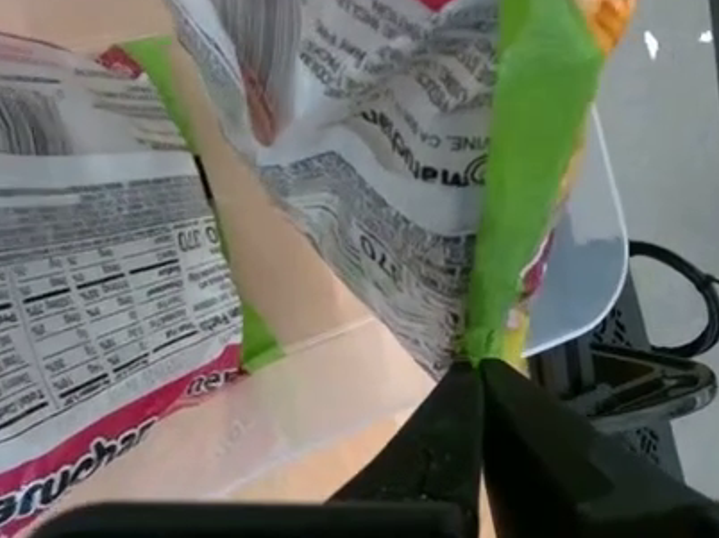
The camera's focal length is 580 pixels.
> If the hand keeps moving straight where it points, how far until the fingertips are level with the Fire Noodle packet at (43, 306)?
Approximately 1.7 cm.
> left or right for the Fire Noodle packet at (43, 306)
My answer: left.
